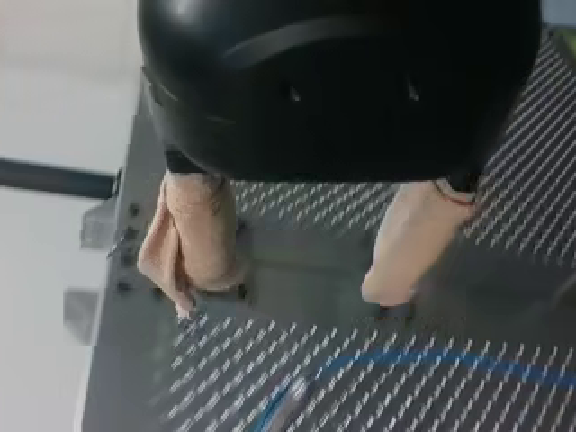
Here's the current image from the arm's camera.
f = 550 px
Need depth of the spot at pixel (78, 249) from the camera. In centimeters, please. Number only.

52.6

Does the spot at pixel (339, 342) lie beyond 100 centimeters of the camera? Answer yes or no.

no

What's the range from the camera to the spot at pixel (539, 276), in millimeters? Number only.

631

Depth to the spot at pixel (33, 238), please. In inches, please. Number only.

20.5

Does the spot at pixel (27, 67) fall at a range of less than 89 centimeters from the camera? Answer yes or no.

yes

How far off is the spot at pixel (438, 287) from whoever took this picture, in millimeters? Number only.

574

